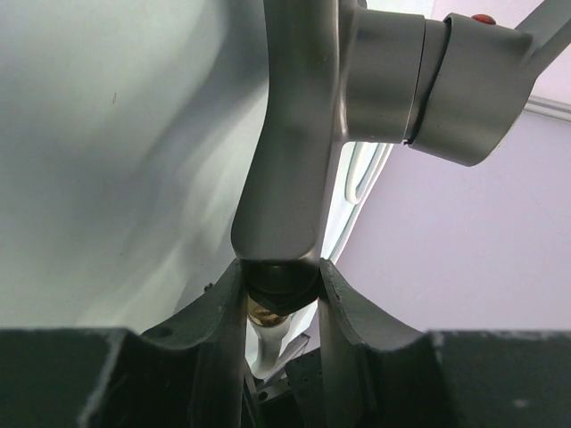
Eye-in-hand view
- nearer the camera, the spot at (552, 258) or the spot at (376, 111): The spot at (376, 111).
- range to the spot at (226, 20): 5 inches.
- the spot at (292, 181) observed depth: 5 inches.
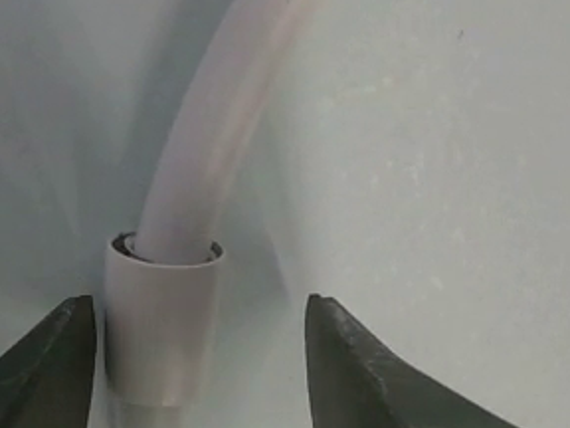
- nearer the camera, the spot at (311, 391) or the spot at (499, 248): The spot at (311, 391).
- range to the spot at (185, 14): 6 inches.
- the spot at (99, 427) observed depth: 6 inches.
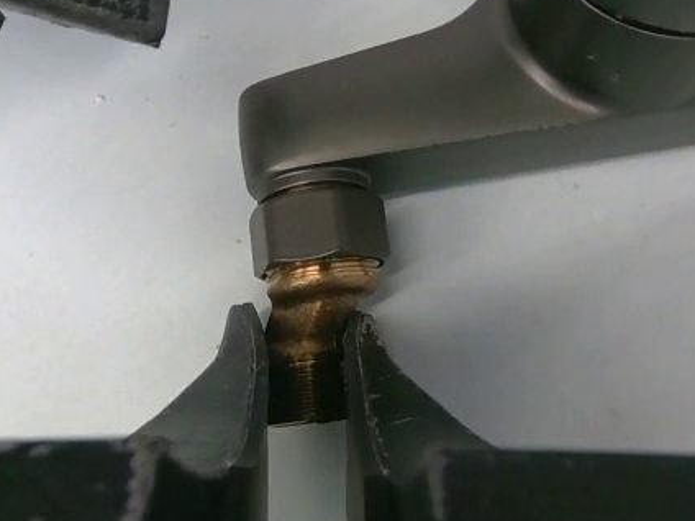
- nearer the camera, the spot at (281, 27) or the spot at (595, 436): The spot at (595, 436).
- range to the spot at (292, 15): 7 inches.
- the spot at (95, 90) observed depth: 7 inches.
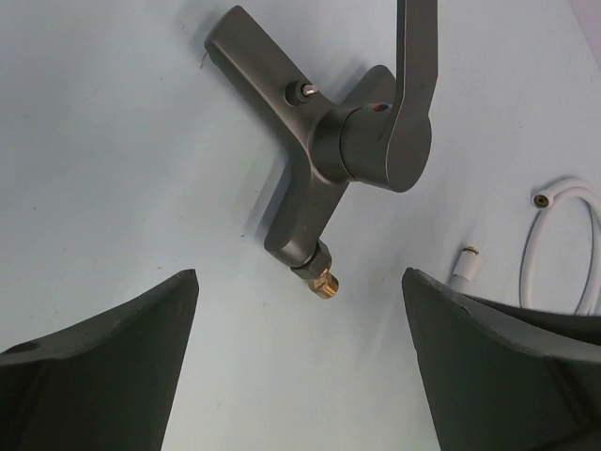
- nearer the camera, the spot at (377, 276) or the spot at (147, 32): The spot at (147, 32).
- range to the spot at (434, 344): 4 inches.
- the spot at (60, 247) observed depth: 8 inches.
